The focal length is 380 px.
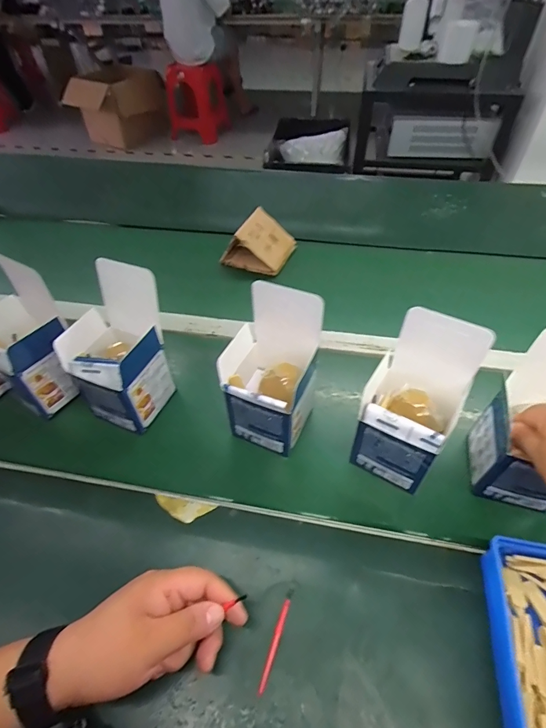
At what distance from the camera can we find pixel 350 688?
1.051 feet

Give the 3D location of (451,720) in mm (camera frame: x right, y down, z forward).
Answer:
(144, 287, 307)

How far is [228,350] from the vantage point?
1.374 feet

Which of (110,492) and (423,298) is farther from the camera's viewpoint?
(423,298)

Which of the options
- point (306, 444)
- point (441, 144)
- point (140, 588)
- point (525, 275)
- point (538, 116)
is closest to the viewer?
point (140, 588)

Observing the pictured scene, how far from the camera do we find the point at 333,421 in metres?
0.506

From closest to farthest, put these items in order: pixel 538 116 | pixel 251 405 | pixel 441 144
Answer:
pixel 251 405, pixel 538 116, pixel 441 144

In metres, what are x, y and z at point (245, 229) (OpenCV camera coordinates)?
(-0.050, -0.245, 0.693)

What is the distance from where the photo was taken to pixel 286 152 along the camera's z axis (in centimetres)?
247.9

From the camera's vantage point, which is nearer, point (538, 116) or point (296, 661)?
point (296, 661)

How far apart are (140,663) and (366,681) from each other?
188mm

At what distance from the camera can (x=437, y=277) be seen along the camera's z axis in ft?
2.623

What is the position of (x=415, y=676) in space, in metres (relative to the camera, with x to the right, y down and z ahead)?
(0.122, 0.269, 0.328)

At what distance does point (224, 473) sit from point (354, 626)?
0.215 m

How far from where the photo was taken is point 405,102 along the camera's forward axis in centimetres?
185.5

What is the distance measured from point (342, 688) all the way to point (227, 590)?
126 mm

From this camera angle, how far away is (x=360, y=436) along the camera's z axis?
0.409 m

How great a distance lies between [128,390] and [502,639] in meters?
0.420

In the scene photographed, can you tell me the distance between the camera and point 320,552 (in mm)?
391

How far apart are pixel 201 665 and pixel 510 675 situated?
24.0 cm

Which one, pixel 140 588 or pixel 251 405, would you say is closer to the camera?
pixel 140 588

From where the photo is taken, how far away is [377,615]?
35.7 centimetres

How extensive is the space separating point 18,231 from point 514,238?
42.03 inches
